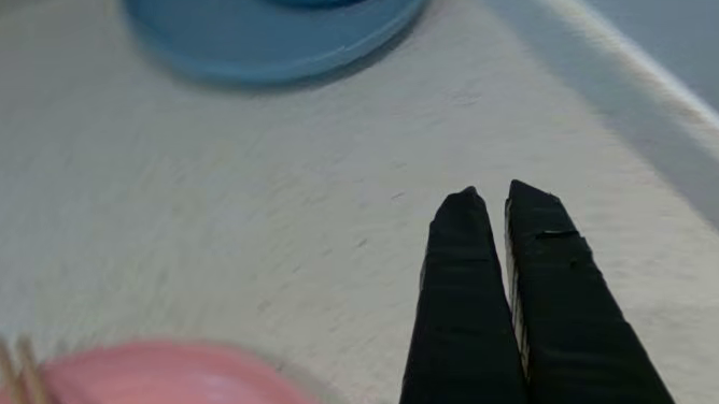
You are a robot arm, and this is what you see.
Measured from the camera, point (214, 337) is 34.9 cm away.
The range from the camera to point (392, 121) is 42.6 cm.
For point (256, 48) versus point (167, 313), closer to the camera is point (167, 313).
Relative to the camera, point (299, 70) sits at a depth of 44.9 cm.
